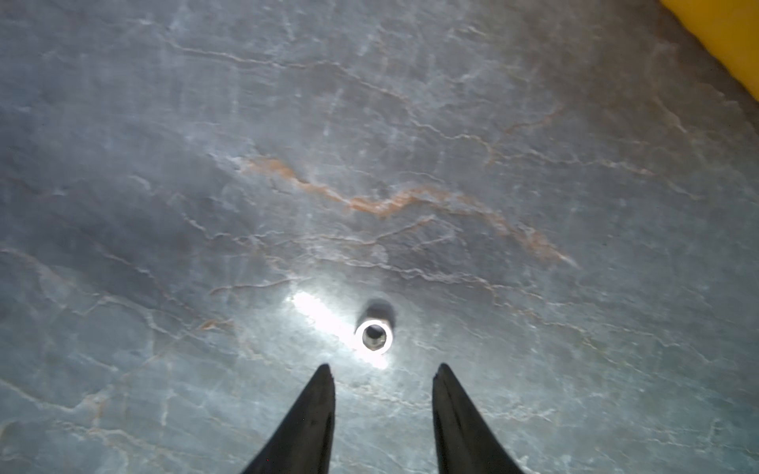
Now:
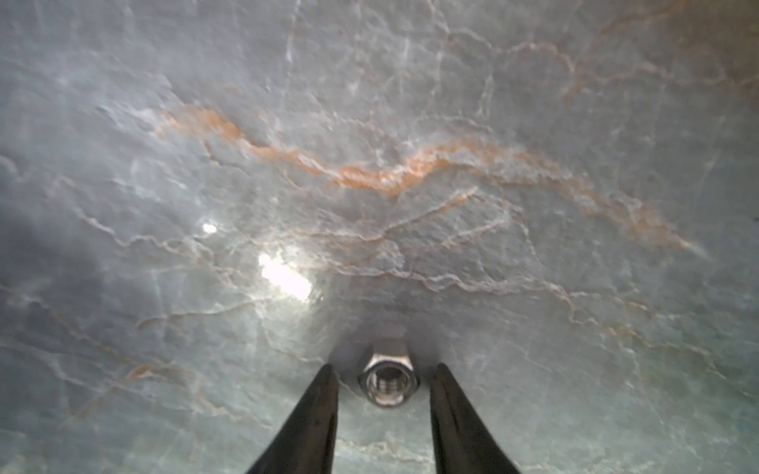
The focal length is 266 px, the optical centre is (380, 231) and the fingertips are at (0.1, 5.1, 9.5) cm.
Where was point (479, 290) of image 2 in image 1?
[435, 280]
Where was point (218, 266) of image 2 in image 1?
[269, 255]
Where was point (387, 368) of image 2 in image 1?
[374, 329]
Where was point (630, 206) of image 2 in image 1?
[527, 231]
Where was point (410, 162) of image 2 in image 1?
[394, 198]
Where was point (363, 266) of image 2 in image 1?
[362, 260]
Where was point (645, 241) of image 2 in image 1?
[538, 254]
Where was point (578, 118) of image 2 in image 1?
[494, 178]
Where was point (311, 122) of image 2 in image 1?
[336, 171]
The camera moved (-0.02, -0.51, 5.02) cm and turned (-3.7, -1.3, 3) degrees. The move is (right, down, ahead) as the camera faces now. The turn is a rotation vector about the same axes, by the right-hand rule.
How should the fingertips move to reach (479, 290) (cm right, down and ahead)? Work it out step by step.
In image 1: (435, 280)
Lens distortion: small
Corrected for the turn = (435, 280) rotated by (3.7, 1.3, -3) degrees = (443, 260)
Disparity in x = 443 - 479 = -36 px
Pixels from centre = 443 - 380 = 63 px
Depth = (focal length * move right - pixels from centre * move ahead) / disparity = (266 * (-0.02) - 63 * 5.02) / (-36) = (-5.32 - 316.26) / (-36) = -321.58 / (-36) = 8.9 cm
Right of the camera ≈ 3.3 cm
Down from the camera ≈ 1.8 cm
From the fingertips = (right, down, depth) - fingertips = (3.3, 1.8, 8.9) - (0.1, 5.1, 9.5) = (3.2, -3.3, -0.6) cm
Between the fingers? no
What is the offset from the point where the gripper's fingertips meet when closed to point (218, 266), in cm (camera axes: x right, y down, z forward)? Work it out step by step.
In image 1: (269, 255)
Lens distortion: small
Corrected for the turn = (269, 255) rotated by (3.7, 1.3, -3) degrees = (277, 243)
Disparity in x = 277 - 218 = 59 px
Pixels from centre = 277 - 380 = -103 px
Depth = (focal length * move right - pixels from centre * move ahead) / disparity = (266 * (-0.02) - (-103) * 5.02) / 59 = (-5.32 - (-517.06)) / 59 = 511.74 / 59 = 8.7 cm
Right of the camera = (x - centre x) * depth / focal length = (218 - 380) * 8.7 / 266 = -5.3 cm
Down from the camera = (y - centre y) * depth / focal length = (266 - 231) * 8.7 / 266 = 1.1 cm
From the fingertips = (right, down, depth) - fingertips = (-5.3, 1.1, 8.7) - (0.1, 5.1, 9.5) = (-5.4, -4.0, -0.8) cm
Between the fingers? no
